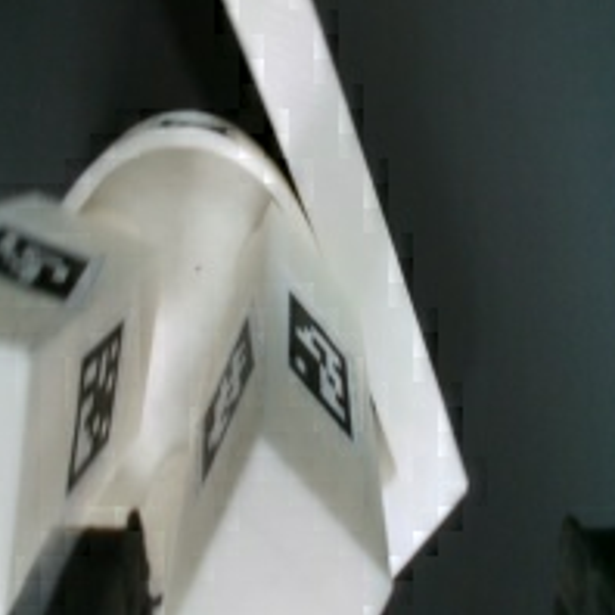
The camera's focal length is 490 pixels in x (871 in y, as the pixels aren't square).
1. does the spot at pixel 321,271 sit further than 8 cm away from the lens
yes
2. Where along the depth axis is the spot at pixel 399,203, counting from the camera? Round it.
18 cm
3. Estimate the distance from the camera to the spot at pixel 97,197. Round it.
15 cm
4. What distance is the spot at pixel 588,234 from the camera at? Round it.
20 cm
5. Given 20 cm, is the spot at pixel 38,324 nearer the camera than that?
yes
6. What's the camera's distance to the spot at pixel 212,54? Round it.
17 cm
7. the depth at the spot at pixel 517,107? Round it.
19 cm
